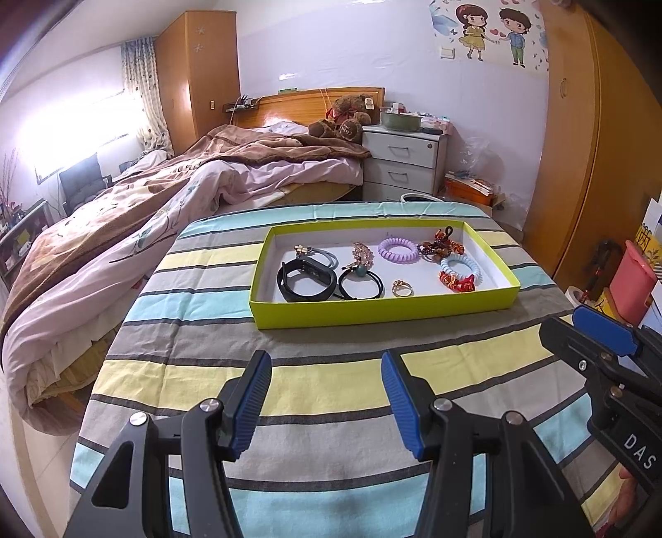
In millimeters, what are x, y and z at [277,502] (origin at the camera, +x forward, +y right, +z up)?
(118, -32, -136)

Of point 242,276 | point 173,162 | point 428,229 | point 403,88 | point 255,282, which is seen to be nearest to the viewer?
point 255,282

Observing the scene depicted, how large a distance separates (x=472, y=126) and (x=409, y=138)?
56.8 centimetres

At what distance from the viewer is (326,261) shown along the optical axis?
12.17 inches

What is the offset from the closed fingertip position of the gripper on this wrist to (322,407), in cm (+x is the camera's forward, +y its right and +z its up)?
(4.4, -0.4, -5.3)

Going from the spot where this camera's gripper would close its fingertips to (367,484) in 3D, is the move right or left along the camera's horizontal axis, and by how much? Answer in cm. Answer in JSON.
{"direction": "right", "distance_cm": 2.6}

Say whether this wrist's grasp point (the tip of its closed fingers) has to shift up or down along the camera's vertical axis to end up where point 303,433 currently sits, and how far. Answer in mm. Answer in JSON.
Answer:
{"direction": "down", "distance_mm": 67}

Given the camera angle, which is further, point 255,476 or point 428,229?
point 428,229

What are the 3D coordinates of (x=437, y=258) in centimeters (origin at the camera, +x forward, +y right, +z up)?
(30.0, 13.8, 4.0)

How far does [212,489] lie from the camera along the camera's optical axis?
1.65 inches

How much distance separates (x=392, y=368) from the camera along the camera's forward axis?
104 mm

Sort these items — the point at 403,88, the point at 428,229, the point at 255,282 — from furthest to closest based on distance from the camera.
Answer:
the point at 403,88
the point at 428,229
the point at 255,282

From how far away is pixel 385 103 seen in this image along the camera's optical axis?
1.32 metres

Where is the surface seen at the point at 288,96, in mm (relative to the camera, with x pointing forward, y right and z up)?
(1564, -314, 1528)

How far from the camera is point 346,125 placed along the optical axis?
1097mm

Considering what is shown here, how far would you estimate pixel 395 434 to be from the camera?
0.509ft

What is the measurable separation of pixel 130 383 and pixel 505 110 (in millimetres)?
1840

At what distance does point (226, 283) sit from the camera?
0.29 metres

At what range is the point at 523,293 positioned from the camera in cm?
25.1

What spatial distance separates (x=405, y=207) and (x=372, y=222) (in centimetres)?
13.9

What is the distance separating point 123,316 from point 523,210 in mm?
2010

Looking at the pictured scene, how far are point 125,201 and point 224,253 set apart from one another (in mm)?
1045

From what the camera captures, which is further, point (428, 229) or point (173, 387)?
point (428, 229)

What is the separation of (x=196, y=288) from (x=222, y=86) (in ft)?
8.08

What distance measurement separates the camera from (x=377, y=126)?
1132 mm

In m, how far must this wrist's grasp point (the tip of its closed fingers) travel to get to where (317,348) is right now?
0.09

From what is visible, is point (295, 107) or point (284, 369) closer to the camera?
point (284, 369)
